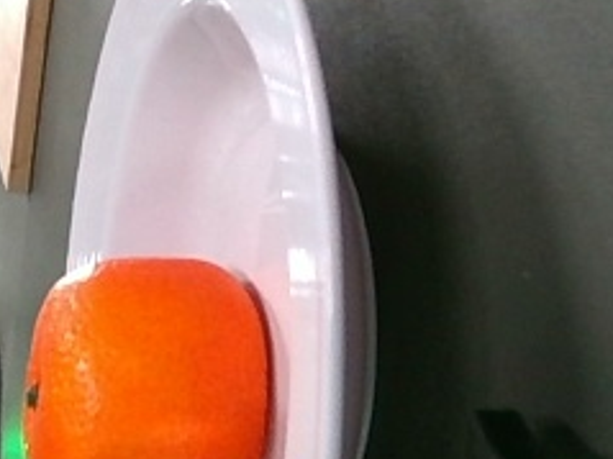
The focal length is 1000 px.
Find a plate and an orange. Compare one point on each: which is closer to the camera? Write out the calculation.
Plate: at (219, 62), depth ≈ 27.0 cm
Orange: at (144, 393), depth ≈ 23.1 cm
Depths: 23.1 < 27.0
Answer: orange
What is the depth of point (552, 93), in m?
0.161
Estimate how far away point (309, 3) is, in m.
0.264
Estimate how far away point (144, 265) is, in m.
0.261
